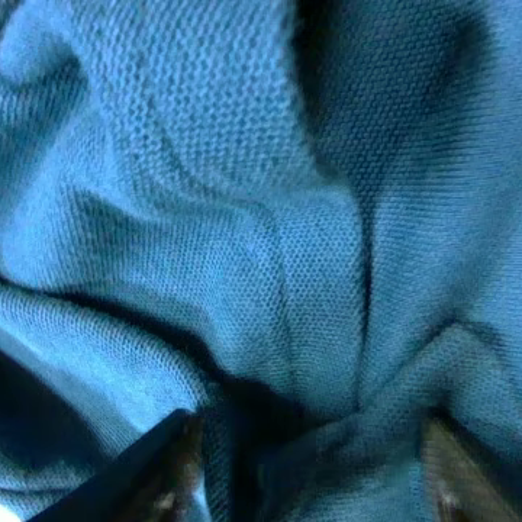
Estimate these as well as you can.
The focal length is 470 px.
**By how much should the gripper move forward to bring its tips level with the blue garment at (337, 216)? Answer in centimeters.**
0.9 centimeters.

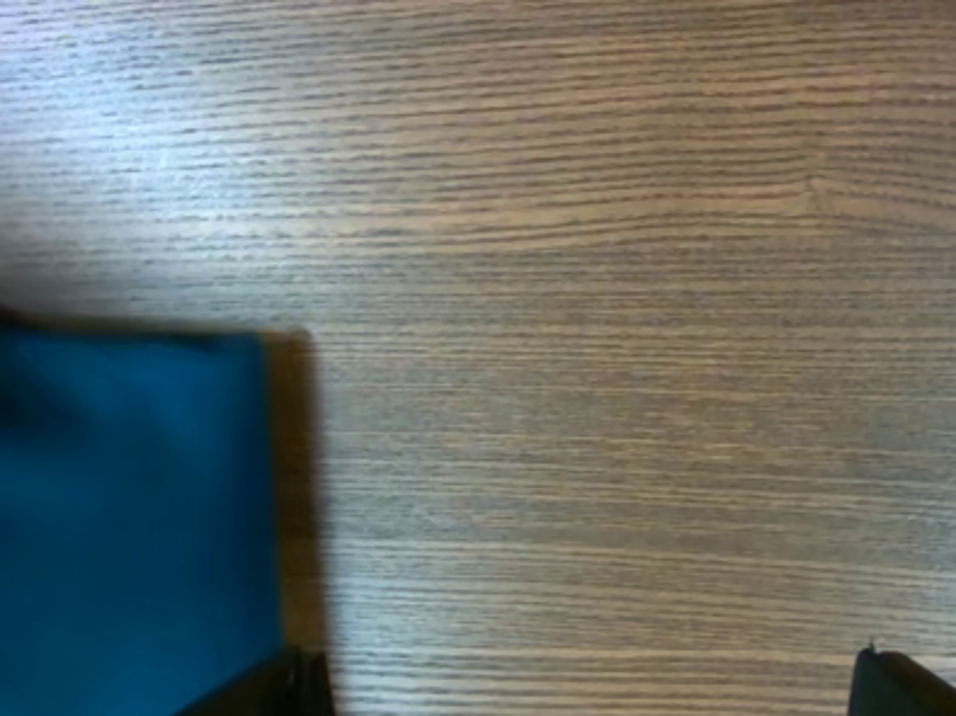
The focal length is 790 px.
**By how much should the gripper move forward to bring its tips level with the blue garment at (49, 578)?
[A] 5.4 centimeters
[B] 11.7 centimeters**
B

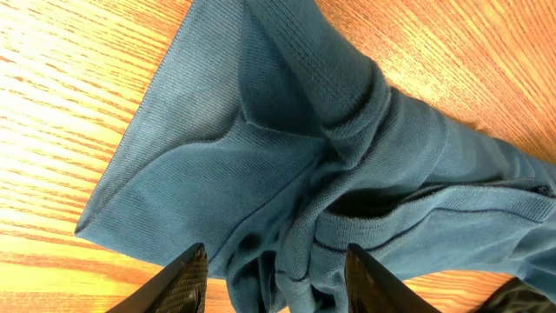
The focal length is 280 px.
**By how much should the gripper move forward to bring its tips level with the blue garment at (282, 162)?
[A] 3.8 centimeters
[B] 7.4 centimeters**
B

